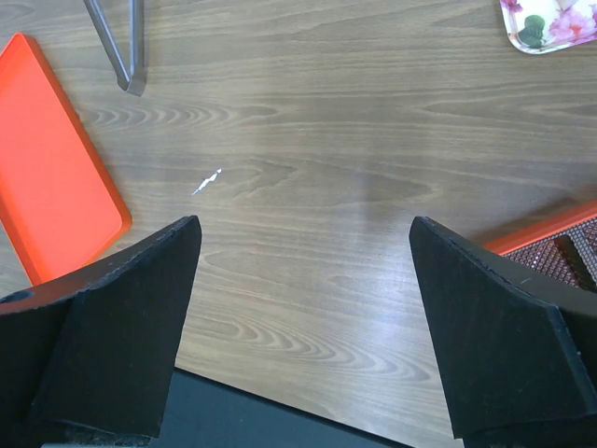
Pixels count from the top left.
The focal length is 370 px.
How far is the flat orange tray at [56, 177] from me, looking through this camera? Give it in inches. 20.0 in
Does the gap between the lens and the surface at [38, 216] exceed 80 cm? No
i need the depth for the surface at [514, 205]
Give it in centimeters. 30.0 cm
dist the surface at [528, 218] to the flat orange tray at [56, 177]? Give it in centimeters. 57.7 cm
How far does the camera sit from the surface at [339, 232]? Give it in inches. 14.1 in
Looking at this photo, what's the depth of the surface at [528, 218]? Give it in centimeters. 29.7 cm
